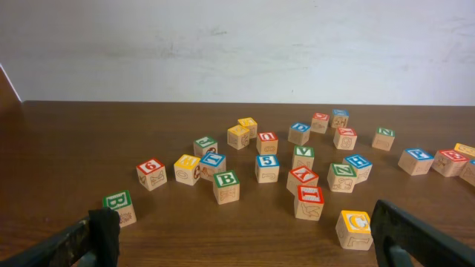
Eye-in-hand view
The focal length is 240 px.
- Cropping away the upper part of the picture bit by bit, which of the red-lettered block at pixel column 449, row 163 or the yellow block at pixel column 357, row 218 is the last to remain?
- The yellow block.
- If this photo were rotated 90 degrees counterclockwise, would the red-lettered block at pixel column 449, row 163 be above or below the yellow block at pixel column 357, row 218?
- Above.
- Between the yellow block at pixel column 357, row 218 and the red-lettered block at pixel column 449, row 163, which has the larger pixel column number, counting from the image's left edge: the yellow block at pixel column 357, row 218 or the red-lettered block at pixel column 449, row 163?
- The red-lettered block.
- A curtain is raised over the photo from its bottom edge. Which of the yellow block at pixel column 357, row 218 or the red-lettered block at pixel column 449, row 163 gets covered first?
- The yellow block.
